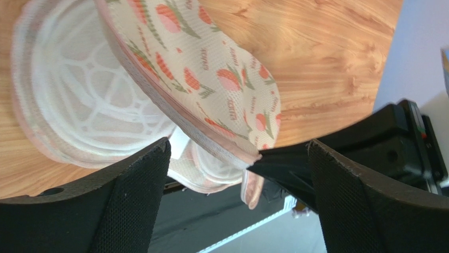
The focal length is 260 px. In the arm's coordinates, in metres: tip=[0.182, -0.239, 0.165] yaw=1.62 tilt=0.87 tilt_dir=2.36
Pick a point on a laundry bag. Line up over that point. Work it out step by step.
Laundry bag: at (159, 93)
Spot straight below the gripper: (198, 123)
Error right in the picture ≈ -0.021 m
Error up in the picture ≈ 0.023 m
Picture right, in the arm's axes = (cos(yaw), sin(yaw)) = (cos(1.62), sin(1.62)) = (-0.049, 0.999)
Picture up, in the arm's axes = (-sin(yaw), cos(yaw)) = (-0.999, -0.049)
Move = error right × picture right + error up × picture up = -0.021 × (-0.049, 0.999) + 0.023 × (-0.999, -0.049) = (-0.022, -0.022) m
New position = tip + move = (0.182, -0.239) + (-0.022, -0.022) = (0.160, -0.261) m
Distance to move = √((-0.022)² + (-0.022)²) = 0.031 m
Lined up before moving (within 0.02 m)? 0.031 ≥ 0.02, so no
